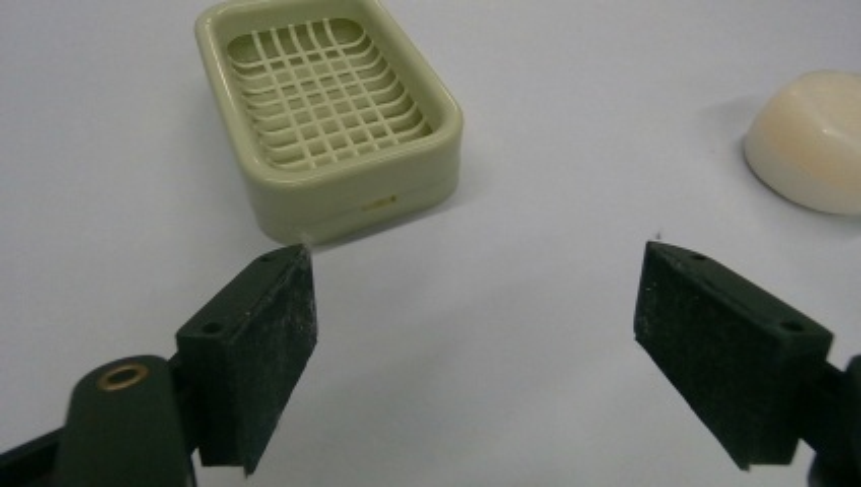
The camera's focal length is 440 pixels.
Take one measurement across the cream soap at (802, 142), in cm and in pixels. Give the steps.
Real size ≈ 5.9 cm
Edges: (802, 76), (802, 205)
Size in pixels = 205 − 76 = 129 px
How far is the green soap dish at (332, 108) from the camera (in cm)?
17.6
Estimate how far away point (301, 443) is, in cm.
13.1
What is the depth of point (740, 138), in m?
0.223
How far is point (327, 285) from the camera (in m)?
0.161
